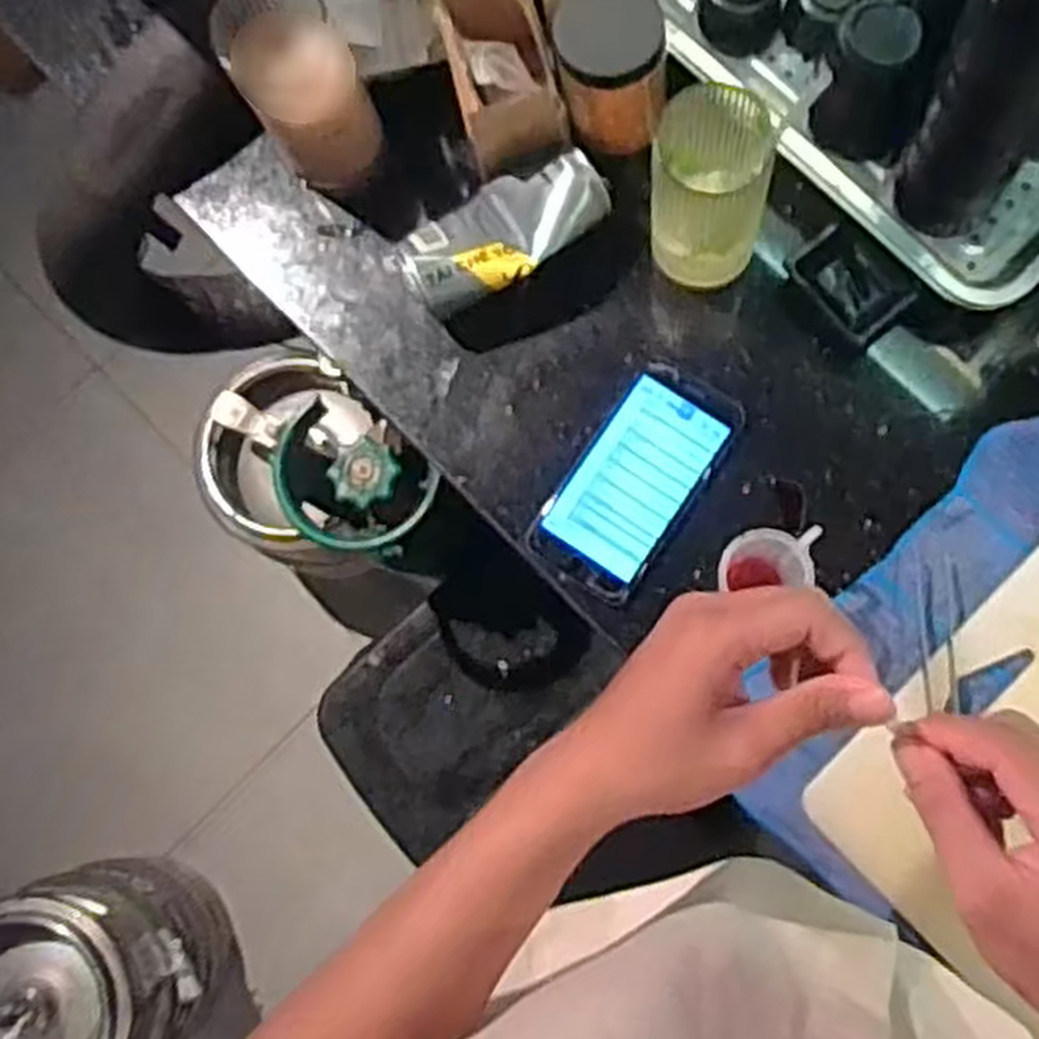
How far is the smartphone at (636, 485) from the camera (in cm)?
68.1
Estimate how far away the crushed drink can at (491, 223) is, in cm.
69.4
